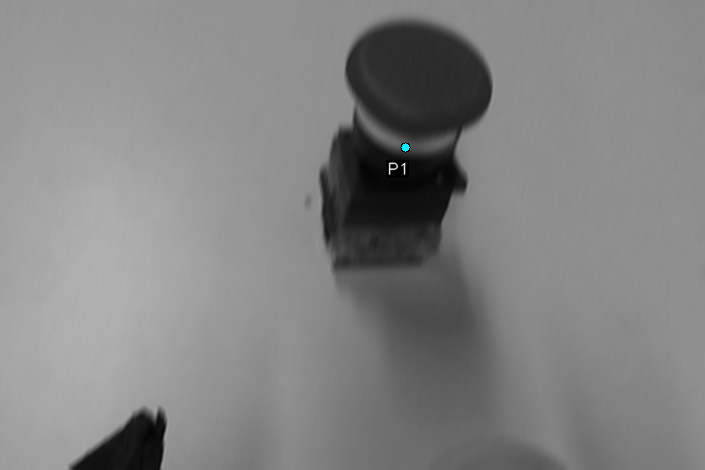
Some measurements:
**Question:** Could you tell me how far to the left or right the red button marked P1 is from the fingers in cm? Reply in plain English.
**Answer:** The sideways correction needed to align the end effector with the red button marked P1 is 0.2 cm left.

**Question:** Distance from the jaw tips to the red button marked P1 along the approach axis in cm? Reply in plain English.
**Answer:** The approach-axis offset between the TCP and the red button marked P1 is 9.2 cm.

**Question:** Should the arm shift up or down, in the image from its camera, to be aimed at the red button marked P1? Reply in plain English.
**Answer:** Per the wrist feed, pointing the jaws at the red button marked P1 needs a move up.

